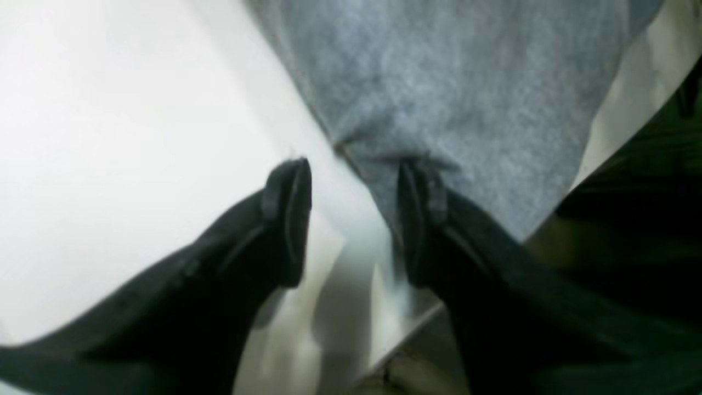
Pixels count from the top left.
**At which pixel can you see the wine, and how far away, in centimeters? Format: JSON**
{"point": null, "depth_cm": null}

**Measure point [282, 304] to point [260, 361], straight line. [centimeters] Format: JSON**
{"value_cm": 2.0}

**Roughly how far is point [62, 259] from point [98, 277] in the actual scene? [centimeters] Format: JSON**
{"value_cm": 1.0}

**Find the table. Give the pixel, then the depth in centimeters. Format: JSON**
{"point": [109, 137], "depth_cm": 8.2}

